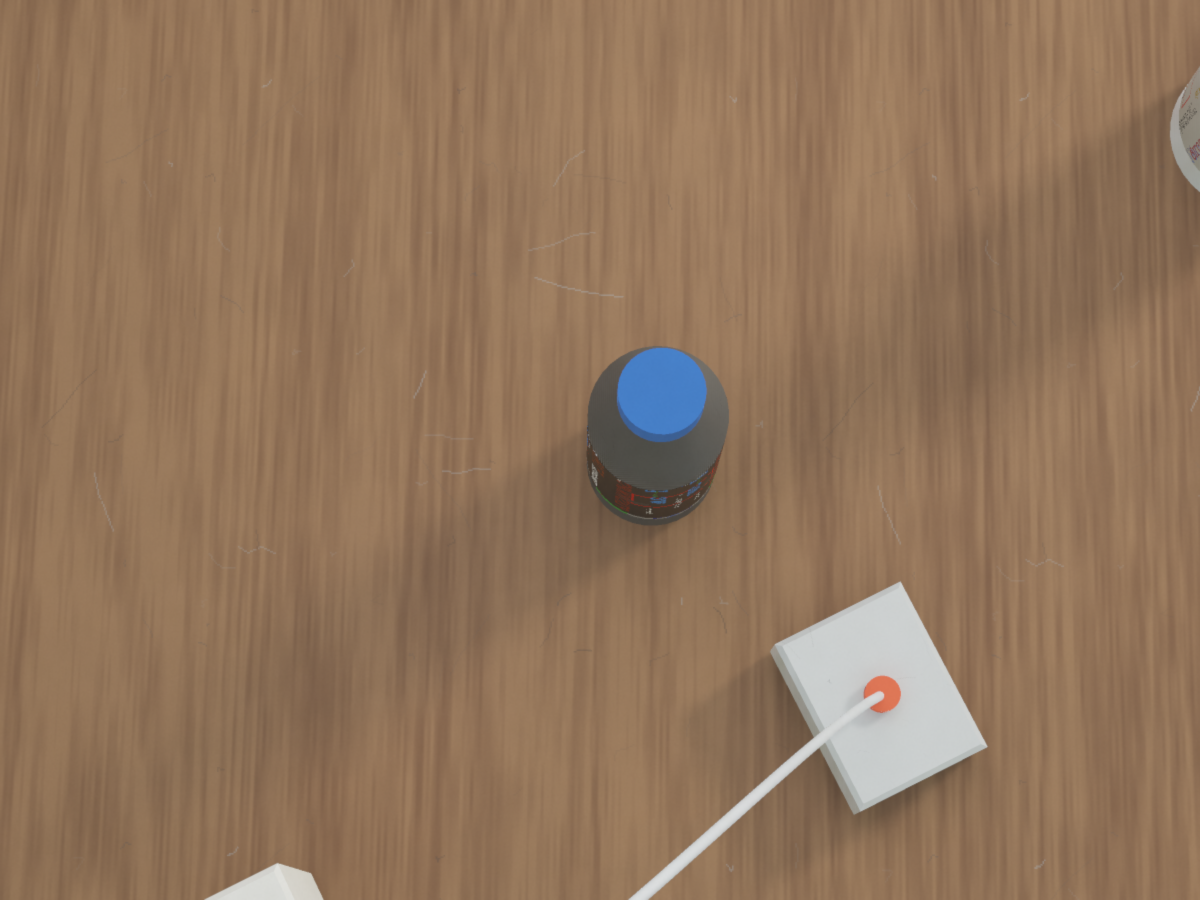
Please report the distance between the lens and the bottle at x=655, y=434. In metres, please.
Roughly 0.835 metres.
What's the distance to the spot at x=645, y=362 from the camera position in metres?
Roughly 0.839 metres.
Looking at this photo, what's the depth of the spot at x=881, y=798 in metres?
Roughly 0.908 metres.
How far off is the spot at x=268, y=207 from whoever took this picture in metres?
Roughly 0.977 metres.
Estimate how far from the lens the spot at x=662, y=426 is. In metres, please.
Roughly 0.834 metres.
